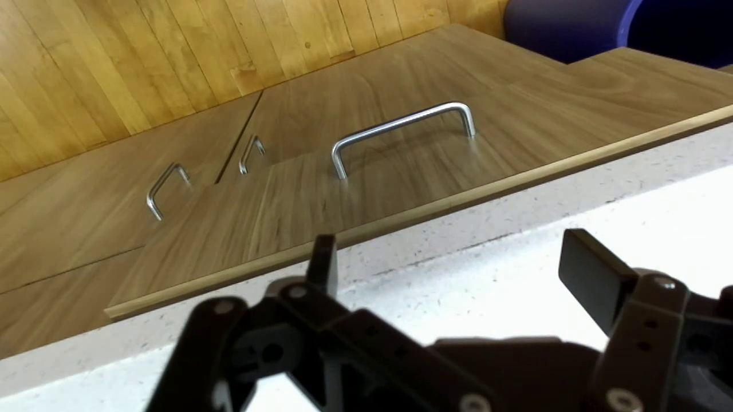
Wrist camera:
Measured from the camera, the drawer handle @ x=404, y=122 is 32 cm away.
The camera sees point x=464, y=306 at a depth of 23 cm.
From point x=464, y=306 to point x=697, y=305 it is 13 cm.
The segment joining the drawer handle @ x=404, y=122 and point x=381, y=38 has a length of 72 cm.
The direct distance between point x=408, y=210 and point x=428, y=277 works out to 5 cm.
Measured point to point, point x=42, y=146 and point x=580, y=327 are 121 cm apart.
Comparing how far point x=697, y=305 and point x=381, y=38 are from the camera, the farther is point x=381, y=38.
